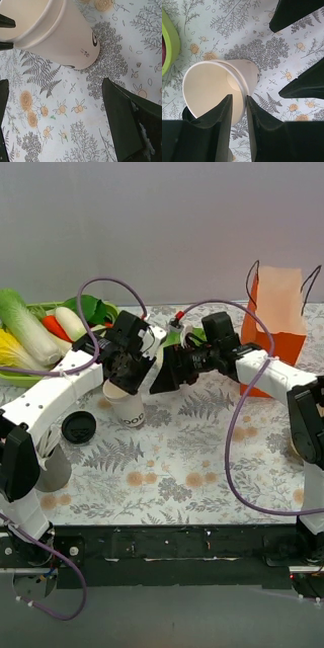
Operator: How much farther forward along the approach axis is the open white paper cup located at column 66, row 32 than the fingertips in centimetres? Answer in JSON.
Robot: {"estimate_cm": 5.2}
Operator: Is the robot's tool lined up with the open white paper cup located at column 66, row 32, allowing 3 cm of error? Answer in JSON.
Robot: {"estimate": true}
